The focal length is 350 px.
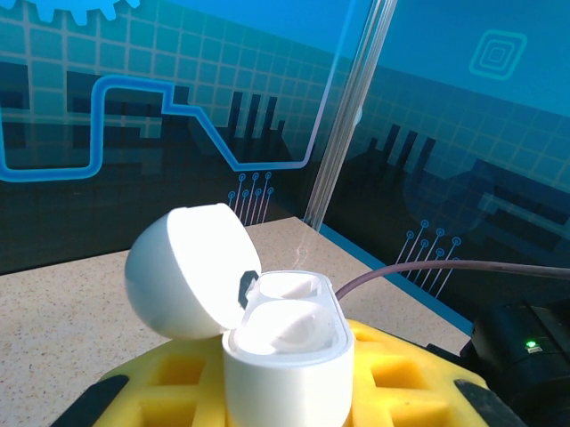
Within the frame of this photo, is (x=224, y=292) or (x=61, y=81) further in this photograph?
(x=61, y=81)

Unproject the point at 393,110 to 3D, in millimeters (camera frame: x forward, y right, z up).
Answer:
(767, 240, 227)

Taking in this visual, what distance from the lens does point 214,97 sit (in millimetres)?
599

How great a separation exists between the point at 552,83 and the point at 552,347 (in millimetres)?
559

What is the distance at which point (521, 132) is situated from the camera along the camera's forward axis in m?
0.603

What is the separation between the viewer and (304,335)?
0.204ft

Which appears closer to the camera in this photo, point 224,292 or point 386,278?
point 224,292

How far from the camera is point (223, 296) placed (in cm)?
6.2

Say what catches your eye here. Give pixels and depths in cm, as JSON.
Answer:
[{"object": "white charging case", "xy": [287, 356], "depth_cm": 5.1}]

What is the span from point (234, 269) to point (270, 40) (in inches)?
25.01

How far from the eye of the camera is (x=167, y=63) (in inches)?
20.43

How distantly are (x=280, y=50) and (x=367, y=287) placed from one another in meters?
0.493

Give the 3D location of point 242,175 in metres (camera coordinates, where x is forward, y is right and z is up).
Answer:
(0.728, -0.088, 0.078)

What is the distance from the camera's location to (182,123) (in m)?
0.579

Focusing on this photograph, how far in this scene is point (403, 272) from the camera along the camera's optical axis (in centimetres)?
79.9

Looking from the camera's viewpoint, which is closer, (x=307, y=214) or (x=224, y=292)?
(x=224, y=292)

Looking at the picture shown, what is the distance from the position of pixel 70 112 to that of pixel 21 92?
56 mm

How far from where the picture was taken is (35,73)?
0.418m
